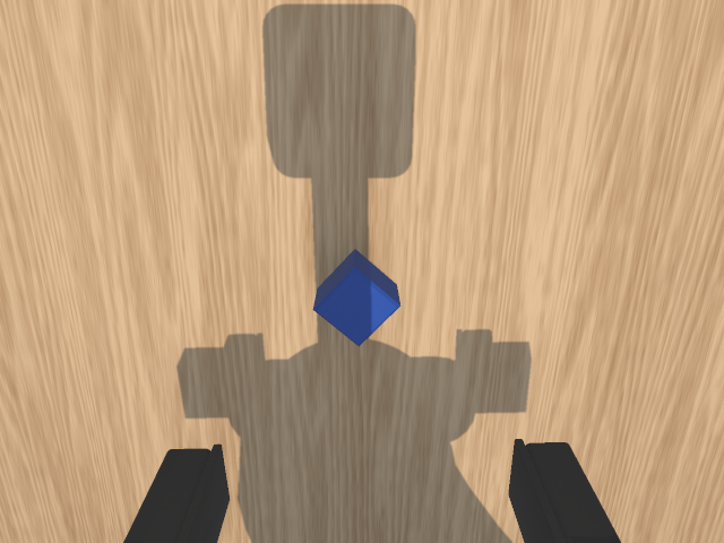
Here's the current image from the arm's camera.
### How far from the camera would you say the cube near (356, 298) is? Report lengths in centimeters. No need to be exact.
16

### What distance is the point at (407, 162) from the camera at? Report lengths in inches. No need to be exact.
7

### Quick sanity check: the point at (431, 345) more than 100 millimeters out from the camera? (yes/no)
yes

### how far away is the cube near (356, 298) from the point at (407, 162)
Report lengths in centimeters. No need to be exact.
5

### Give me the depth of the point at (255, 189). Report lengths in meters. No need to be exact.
0.17

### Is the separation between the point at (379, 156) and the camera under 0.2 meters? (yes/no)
yes

